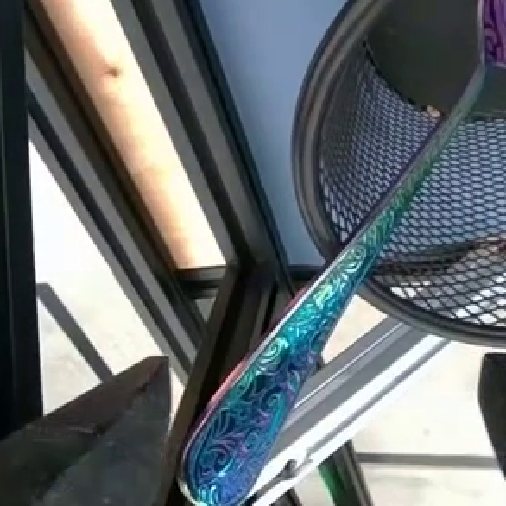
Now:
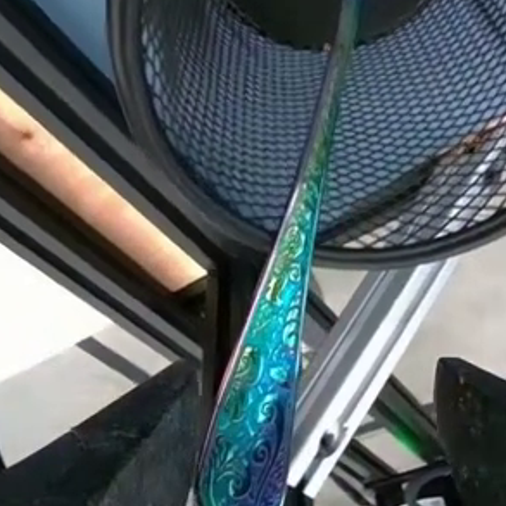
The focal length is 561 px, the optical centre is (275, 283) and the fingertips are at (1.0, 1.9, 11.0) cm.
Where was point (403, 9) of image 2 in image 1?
out of view
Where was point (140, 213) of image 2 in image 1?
[190, 185]
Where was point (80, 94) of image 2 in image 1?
[195, 66]
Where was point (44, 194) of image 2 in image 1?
[103, 133]
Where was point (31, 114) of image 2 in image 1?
[136, 59]
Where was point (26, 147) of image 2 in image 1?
[105, 83]
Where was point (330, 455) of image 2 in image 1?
[289, 479]
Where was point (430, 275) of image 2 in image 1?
[434, 348]
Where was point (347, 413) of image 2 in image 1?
[316, 447]
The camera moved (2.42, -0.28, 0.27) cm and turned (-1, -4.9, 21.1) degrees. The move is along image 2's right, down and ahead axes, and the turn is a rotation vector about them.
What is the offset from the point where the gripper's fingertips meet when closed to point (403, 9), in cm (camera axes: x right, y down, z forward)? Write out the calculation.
Match in image 1: out of view, so can't triangulate
Depth by eye ≈ 16.8 cm
Right of the camera = (x − centre x) × depth ÷ focal length = (403 − 275) × 16.8 ÷ 561 = 3.8 cm
Down from the camera = (y − centre y) × depth ÷ focal length = (9 − 283) × 16.8 ÷ 561 = -8.2 cm
From the fingertips = (right, down, depth) − fingertips = (3.8, -8.2, 16.8) − (1.0, 1.9, 11.0) = (2.8, -10.1, 5.8) cm
Between the fingers? no
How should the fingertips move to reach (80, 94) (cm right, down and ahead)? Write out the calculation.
Match in image 1: (195, 66)
Lens distortion: small
Without the rotation = (195, 66) rotated by (1, 4.9, -21.1) degrees = (168, 93)
Parallax in x = 168 − 80 = 88 px
Pixels from centre = 168 − 275 = -107 px
Depth = (focal length × move right − pixels from centre × move ahead) ÷ parallax = (561 × 2.42 − (-107) × 0.27) ÷ 88 = (1357.62 − (-28.89)) ÷ 88 = 1386.51 ÷ 88 = 15.8 cm
Right of the camera = (x − centre x) × depth ÷ focal length = (80 − 275) × 15.8 ÷ 561 = -5.5 cm
Down from the camera = (y − centre y) × depth ÷ focal length = (94 − 283) × 15.8 ÷ 561 = -5.3 cm
From the fingertips = (right, down, depth) − fingertips = (-5.5, -5.3, 15.8) − (1.0, 1.9, 11.0) = (-6.5, -7.2, 4.8) cm
Between the fingers? no
